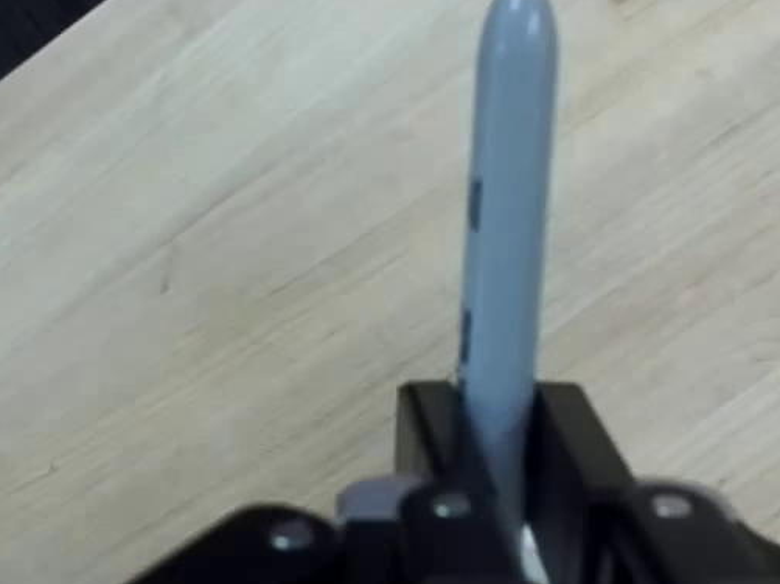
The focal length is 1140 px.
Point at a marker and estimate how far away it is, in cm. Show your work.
Location: (510, 205)
Edges: (465, 255), (544, 260)
Size in the image = √((544 - 465)² + (260 - 255)²) = 79 px
Physical size ≈ 1.1 cm
Depth = focal length · physical size / size in the image = 1140 · 1.1 / 79 = 15.9 cm
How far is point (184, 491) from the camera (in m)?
0.33
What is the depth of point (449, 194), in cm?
31.8
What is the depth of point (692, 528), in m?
0.12
